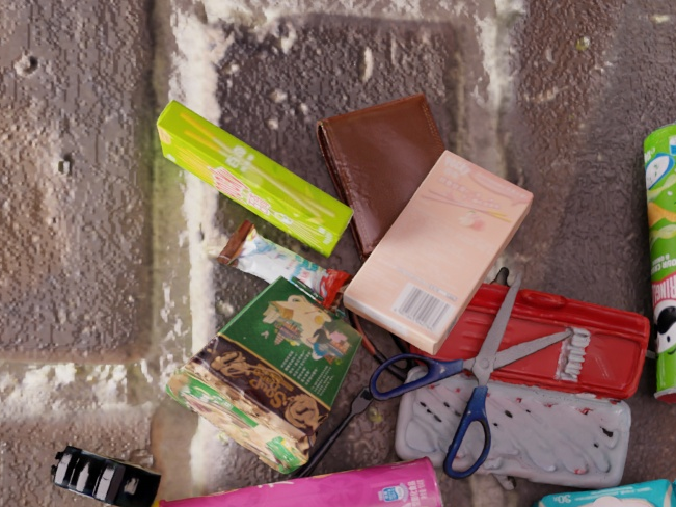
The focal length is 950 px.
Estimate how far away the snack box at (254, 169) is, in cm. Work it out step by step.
Edge pixels: (156, 120), (341, 234)
Real span across the line of sight ≈ 16.9 cm
Apparent span = √((341 − 156)² + (234 − 120)²) = 217 px
Depth = focal length × real span ÷ apparent span = 950 × 16.9 ÷ 217 = 74.0 cm
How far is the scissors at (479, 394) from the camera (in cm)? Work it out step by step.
Edge pixels: (443, 469), (588, 332)
Real span across the line of sight ≈ 15.8 cm
Apparent span = √((588 − 443)² + (469 − 332)²) = 199 px
Depth = focal length × real span ÷ apparent span = 950 × 15.8 ÷ 199 = 75.4 cm
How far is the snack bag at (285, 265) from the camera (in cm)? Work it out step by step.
Edge pixels: (229, 238), (341, 294)
Real span across the line of sight ≈ 10.2 cm
Apparent span = √((341 − 229)² + (294 − 238)²) = 125 px
Depth = focal length × real span ÷ apparent span = 950 × 10.2 ÷ 125 = 77.5 cm
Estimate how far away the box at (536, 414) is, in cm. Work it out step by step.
Edge pixels: (401, 396), (627, 452)
Real span across the line of sight ≈ 19.4 cm
Apparent span = √((627 − 401)² + (452 − 396)²) = 233 px
Depth = focal length × real span ÷ apparent span = 950 × 19.4 ÷ 233 = 79.1 cm
